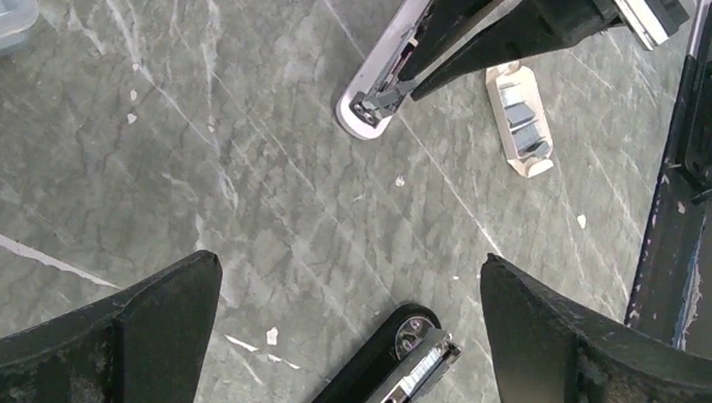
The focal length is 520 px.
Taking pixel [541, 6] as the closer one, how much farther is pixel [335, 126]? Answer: Roughly 12.5 cm.
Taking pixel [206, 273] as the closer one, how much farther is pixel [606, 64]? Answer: Roughly 26.8 cm.
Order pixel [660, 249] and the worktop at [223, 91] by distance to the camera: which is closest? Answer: The worktop at [223, 91].
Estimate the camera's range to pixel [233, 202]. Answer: Roughly 25.3 cm.
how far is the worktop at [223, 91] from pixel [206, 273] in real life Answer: Roughly 14.0 cm.
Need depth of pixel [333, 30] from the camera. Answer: Roughly 28.9 cm.
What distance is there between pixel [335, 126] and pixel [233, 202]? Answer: Roughly 7.1 cm.
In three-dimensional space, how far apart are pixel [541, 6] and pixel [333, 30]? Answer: Roughly 15.2 cm.
